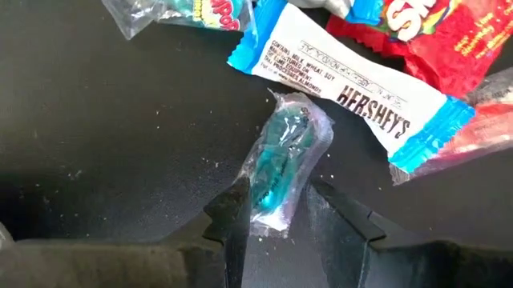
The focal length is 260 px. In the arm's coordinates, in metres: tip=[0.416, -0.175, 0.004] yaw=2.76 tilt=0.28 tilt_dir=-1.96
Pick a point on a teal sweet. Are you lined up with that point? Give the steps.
Teal sweet: pixel (280, 160)
Going straight down, the gripper lands at: (281, 189)
Gap right in the image ≈ -0.001 m
Gap up in the image ≈ 0.013 m
Image right, in the arm's axes = (cos(yaw), sin(yaw)) = (cos(2.76), sin(2.76)) = (-0.928, 0.372)
Image up, in the arm's axes = (-sin(yaw), cos(yaw)) = (-0.372, -0.928)
Move = gap right * image right + gap up * image up = -0.001 * (-0.928, 0.372) + 0.013 * (-0.372, -0.928) = (-0.004, -0.012) m
New position = tip + move = (0.416, -0.175) + (-0.004, -0.012) = (0.412, -0.187) m
Distance to move = sqrt((-0.004)^2 + (-0.012)^2) = 0.013 m
Lined up (within 0.02 m)? 0.013 < 0.02, so yes
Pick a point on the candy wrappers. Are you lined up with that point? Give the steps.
Candy wrappers: pixel (353, 91)
Going straight down, the gripper lands at: (281, 189)
Gap right in the image ≈ 0.025 m
Gap up in the image ≈ 0.039 m
Image right, in the arm's axes = (cos(yaw), sin(yaw)) = (cos(2.76), sin(2.76)) = (-0.928, 0.372)
Image up, in the arm's axes = (-sin(yaw), cos(yaw)) = (-0.372, -0.928)
Move = gap right * image right + gap up * image up = 0.025 * (-0.928, 0.372) + 0.039 * (-0.372, -0.928) = (-0.038, -0.027) m
New position = tip + move = (0.416, -0.175) + (-0.038, -0.027) = (0.378, -0.202) m
Distance to move = sqrt((-0.038)^2 + (-0.027)^2) = 0.047 m
Lined up (within 0.02 m)? 0.047 >= 0.02, so no
